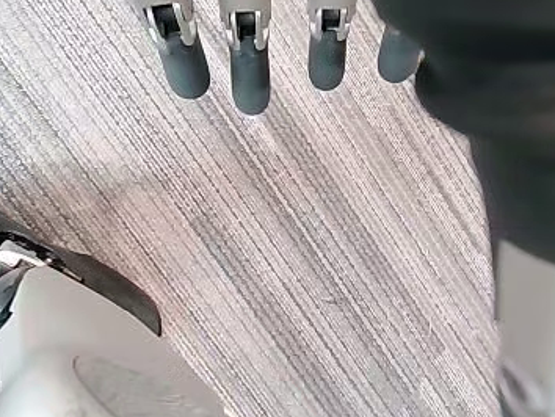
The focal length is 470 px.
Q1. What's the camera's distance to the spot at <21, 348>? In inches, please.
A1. Estimated at 5.2 in.

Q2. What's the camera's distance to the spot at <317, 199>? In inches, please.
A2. Estimated at 19.7 in.

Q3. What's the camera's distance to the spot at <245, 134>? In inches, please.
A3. Estimated at 18.7 in.

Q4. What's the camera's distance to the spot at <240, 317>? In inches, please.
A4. Estimated at 18.5 in.

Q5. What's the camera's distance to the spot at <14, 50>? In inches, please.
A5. Estimated at 15.8 in.

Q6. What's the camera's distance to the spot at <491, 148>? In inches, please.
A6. Estimated at 2.5 in.

